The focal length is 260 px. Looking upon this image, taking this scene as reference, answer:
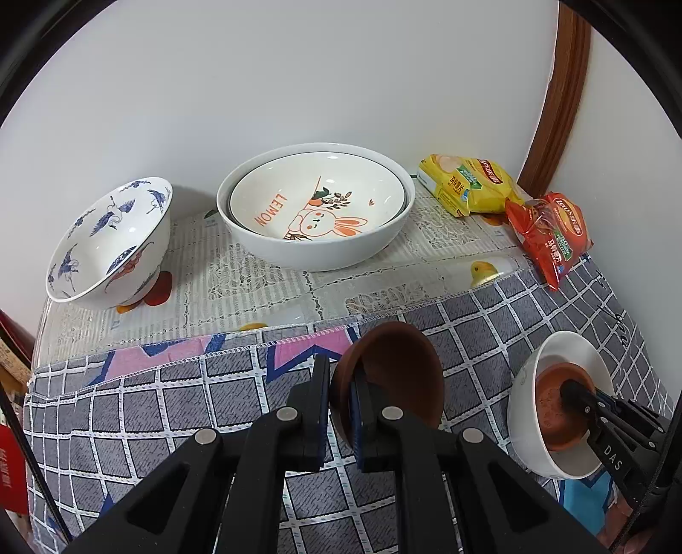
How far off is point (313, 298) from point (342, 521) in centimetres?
18.4

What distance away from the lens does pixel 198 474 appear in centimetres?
4.9

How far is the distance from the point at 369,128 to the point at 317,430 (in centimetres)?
36.9

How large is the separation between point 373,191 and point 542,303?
240 mm

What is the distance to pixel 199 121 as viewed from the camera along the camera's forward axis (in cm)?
22.8

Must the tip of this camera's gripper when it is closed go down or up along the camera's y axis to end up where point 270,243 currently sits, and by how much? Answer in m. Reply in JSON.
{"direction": "up", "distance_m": 0.074}

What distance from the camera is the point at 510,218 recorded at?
0.901 feet

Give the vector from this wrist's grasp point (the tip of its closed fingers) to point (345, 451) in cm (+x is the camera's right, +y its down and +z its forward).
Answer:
(0.7, 7.4, 3.1)

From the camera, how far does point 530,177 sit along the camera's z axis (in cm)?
44.4

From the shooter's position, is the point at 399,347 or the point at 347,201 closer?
the point at 399,347

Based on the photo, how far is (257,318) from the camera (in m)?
0.221

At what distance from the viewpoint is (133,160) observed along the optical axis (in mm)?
220

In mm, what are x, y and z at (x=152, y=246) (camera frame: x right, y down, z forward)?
(-162, -45, 187)

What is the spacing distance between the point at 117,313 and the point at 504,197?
0.528 meters

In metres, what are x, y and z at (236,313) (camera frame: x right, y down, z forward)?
(-0.090, 0.015, 0.226)

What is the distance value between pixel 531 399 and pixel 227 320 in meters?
0.247

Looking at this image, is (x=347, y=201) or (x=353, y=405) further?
(x=347, y=201)

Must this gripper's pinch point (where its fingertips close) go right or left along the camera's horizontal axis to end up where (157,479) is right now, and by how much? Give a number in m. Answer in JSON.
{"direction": "left", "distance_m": 0.046}

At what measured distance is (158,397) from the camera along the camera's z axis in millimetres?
160

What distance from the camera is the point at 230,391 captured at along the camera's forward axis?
0.177m

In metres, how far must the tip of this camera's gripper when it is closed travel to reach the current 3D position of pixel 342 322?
0.087

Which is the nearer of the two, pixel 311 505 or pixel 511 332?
pixel 311 505

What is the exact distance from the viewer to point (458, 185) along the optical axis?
0.292 metres

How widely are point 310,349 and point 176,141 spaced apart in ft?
0.951

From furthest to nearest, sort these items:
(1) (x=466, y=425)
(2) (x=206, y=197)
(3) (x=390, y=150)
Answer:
(3) (x=390, y=150), (2) (x=206, y=197), (1) (x=466, y=425)

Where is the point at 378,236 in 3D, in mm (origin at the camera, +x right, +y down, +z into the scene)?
(34, -48, 204)

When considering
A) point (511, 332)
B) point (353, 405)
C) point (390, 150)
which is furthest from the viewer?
point (390, 150)
